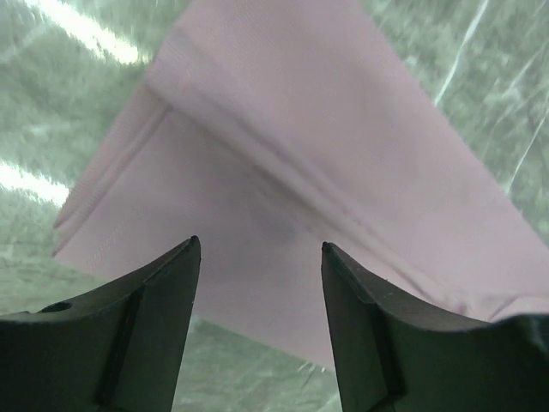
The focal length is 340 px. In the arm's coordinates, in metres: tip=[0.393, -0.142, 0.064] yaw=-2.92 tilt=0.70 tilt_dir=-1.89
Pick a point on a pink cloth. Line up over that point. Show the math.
Pink cloth: pixel (275, 133)
Spot straight below the gripper: (228, 214)
Offset right in the picture ≈ 0.028 m
Offset up in the picture ≈ 0.046 m
Picture right, in the arm's axes = (cos(yaw), sin(yaw)) = (cos(-2.92), sin(-2.92)) = (-0.976, -0.220)
Picture up, in the arm's axes = (-sin(yaw), cos(yaw)) = (0.220, -0.976)
Move = offset right × picture right + offset up × picture up = 0.028 × (-0.976, -0.220) + 0.046 × (0.220, -0.976) = (-0.017, -0.051) m
Goal = tip + move = (0.393, -0.142) + (-0.017, -0.051) = (0.376, -0.193) m
Distance to move = √((-0.017)² + (-0.051)²) = 0.054 m
Lined up before the move (within 0.02 m)? 0.054 ≥ 0.02, so no
